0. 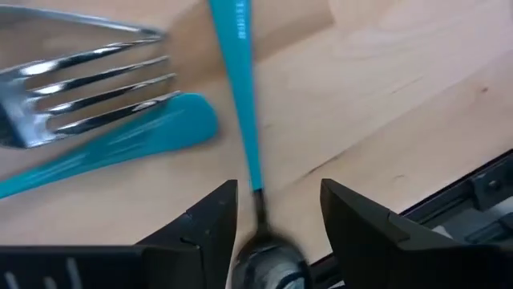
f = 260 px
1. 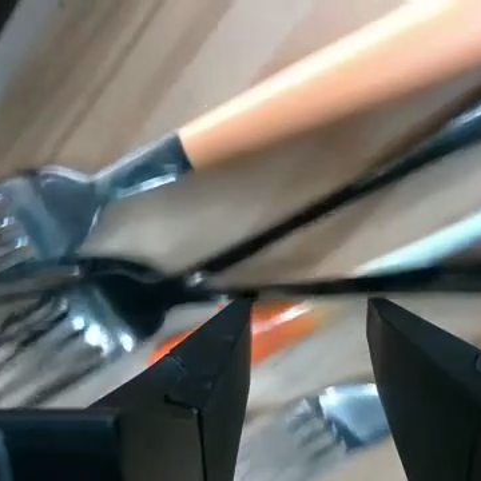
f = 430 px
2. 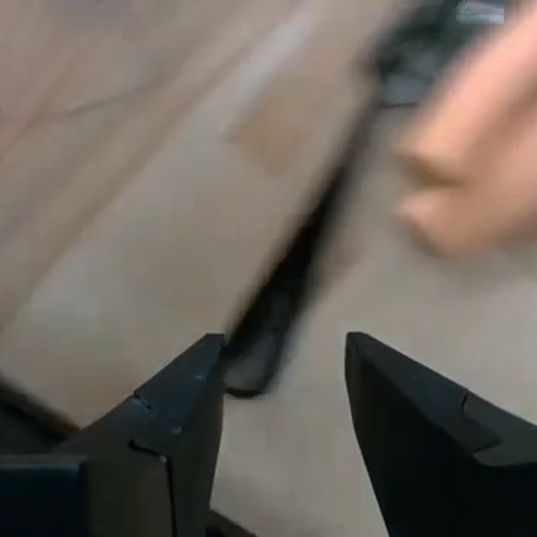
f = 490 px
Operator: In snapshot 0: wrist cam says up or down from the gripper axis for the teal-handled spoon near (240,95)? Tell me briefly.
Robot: Needs to go up.
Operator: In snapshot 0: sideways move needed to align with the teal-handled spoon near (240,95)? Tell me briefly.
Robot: Roughly 1.7 cm left for the teal-handled spoon near (240,95).
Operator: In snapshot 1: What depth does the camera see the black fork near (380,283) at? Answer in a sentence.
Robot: I'd say 11.2 cm.
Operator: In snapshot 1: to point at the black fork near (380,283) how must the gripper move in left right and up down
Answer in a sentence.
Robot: Move the gripper 1.7 cm right and 0.7 cm up.
